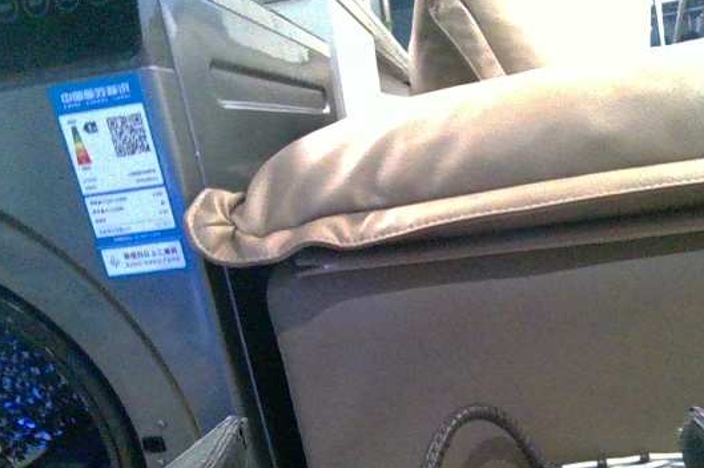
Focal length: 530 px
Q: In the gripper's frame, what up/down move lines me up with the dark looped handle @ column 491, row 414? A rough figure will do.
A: You'd move 18 centimeters down.
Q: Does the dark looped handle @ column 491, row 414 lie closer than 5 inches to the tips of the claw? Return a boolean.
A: False
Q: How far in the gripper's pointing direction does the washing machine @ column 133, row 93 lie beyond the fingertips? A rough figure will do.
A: I'd say 29 centimeters.
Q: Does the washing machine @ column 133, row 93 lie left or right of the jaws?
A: Left!
